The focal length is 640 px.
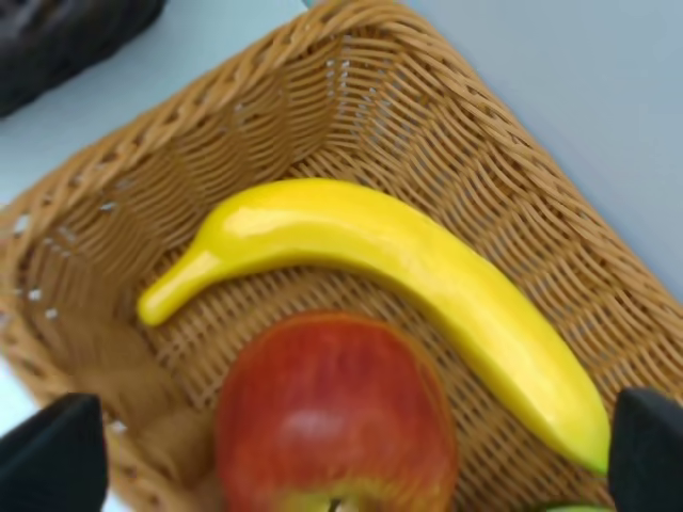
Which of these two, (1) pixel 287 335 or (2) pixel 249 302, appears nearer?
(1) pixel 287 335

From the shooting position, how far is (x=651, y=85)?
0.710 ft

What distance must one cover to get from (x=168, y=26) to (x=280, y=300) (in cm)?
14.5

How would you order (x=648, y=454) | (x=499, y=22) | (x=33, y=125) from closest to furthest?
(x=648, y=454)
(x=499, y=22)
(x=33, y=125)

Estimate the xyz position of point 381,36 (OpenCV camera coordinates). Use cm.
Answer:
(1.6, -8.6, 25.1)

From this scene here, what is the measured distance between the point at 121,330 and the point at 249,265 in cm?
5.4

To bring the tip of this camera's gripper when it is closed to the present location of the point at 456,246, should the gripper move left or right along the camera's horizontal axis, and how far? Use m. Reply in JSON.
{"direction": "right", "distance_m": 0.040}

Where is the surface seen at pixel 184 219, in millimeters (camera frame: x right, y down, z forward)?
(-61, -16, 253)

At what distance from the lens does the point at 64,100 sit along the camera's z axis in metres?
0.283

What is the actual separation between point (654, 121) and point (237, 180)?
156mm

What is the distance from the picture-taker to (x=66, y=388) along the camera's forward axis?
18.6cm

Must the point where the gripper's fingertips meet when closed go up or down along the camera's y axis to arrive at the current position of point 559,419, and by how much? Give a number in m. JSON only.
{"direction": "down", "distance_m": 0.027}

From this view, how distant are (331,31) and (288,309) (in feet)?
0.360

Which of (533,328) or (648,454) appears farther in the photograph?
(533,328)

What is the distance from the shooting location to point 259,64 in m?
0.229

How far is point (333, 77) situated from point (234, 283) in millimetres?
92

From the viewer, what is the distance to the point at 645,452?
10.7 cm

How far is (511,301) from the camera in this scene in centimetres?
24.6

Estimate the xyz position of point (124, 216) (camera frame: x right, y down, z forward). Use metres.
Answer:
(-0.076, -0.015, 0.227)

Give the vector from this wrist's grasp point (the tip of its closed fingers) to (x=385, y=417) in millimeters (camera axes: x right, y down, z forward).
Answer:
(8, 13, 57)

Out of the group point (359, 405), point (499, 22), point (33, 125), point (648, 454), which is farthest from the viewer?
point (33, 125)

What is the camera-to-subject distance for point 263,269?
24.8cm

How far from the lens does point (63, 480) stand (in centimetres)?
10.3

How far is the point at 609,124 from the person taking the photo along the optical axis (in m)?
0.236

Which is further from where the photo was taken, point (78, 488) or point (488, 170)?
point (488, 170)

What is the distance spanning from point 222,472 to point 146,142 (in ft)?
0.353

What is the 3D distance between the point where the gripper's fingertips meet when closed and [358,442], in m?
0.056
